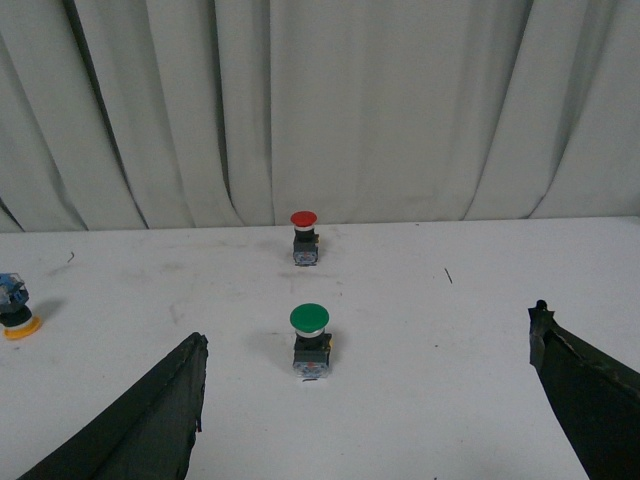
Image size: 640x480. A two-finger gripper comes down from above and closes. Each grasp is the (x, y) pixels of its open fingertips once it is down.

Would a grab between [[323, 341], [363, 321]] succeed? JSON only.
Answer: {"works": false, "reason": "finger_hits_object"}

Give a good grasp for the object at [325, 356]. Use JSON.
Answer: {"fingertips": [[281, 337], [339, 333]]}

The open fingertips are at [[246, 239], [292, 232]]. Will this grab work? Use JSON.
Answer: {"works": false, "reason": "finger_hits_object"}

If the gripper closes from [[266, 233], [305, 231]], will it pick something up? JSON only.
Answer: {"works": false, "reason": "finger_hits_object"}

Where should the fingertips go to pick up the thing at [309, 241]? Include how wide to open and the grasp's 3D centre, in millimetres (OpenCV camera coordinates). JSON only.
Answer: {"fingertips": [[285, 236], [323, 234]], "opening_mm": 57, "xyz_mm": [-24, -14, 588]}

